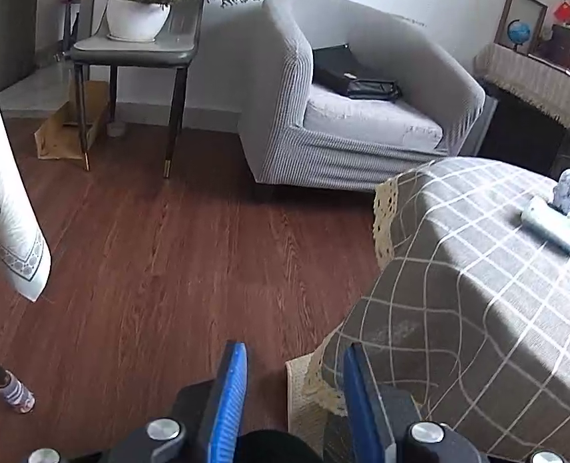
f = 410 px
Tell me how far it is between the surface at column 208, row 179 and the surface at column 252, row 94.
0.33 m.

How far are the surface at column 136, row 280 and the surface at column 457, row 334 from each other?
0.80 m.

Is the surface at column 457, row 334 at a shallower depth than the surface at column 208, row 179? Answer yes or no.
Yes.

Distance of the surface at column 180, row 204 from the lens?
1.22 m.

